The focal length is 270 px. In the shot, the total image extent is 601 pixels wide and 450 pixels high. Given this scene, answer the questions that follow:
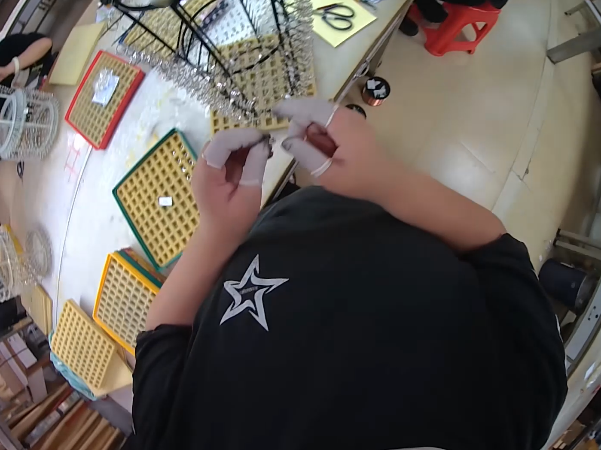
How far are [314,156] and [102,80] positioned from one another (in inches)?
31.58

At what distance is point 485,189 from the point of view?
125.7cm

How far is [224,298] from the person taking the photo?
233 mm

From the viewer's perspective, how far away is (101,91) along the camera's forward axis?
0.555 meters

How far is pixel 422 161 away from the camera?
1277mm

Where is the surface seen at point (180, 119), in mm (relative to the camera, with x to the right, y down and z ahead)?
(-310, -274, 594)

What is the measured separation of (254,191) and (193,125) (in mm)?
482

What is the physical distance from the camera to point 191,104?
0.579 m

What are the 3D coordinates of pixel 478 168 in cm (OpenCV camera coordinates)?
(103.0, -33.0, 124.7)

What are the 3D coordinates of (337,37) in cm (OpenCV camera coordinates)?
(9.4, -47.4, 53.7)

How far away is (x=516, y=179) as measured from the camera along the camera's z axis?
1.226m

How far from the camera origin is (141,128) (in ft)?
1.946

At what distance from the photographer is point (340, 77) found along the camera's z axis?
0.556 m

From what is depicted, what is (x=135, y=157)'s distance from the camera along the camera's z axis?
2.008ft
